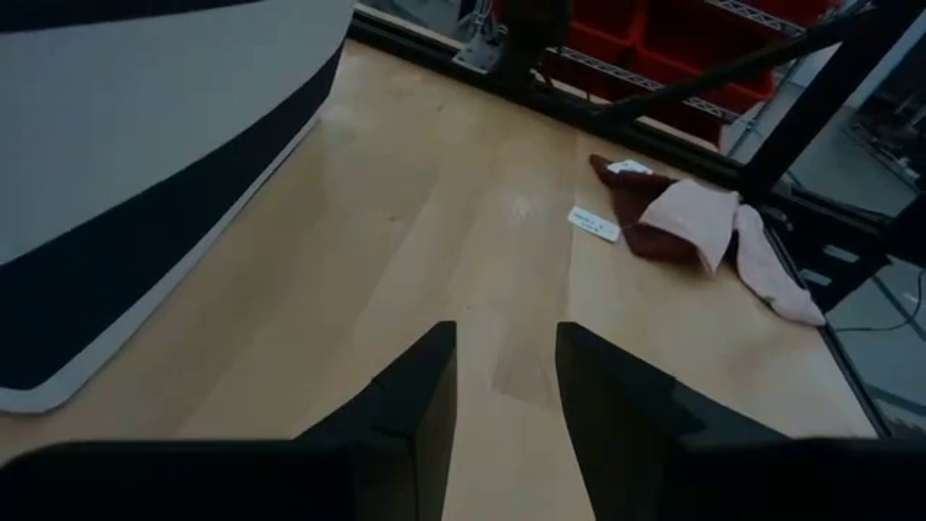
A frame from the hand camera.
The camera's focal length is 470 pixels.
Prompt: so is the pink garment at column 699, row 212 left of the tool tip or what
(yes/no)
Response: no

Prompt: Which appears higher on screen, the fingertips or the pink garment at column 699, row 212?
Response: the pink garment at column 699, row 212

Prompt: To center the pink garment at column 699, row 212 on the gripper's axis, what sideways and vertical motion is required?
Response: 0.210 m right, then 0.049 m down

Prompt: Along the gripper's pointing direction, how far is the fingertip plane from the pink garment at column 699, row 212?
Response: 0.339 m

